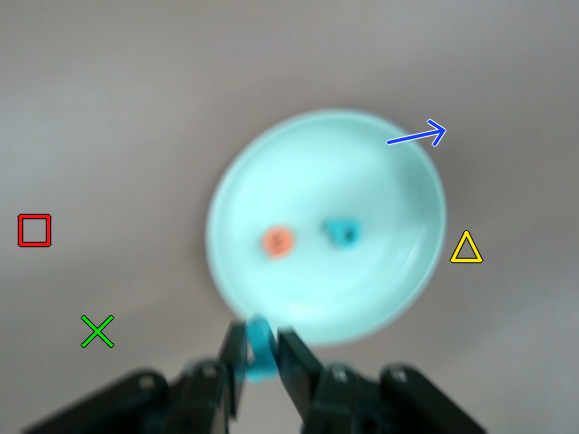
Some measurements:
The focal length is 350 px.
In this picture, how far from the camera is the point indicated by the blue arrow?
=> Approximately 30.6 cm
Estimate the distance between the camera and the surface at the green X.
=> Approximately 30.4 cm
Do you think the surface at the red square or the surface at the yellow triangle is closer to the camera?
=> The surface at the red square
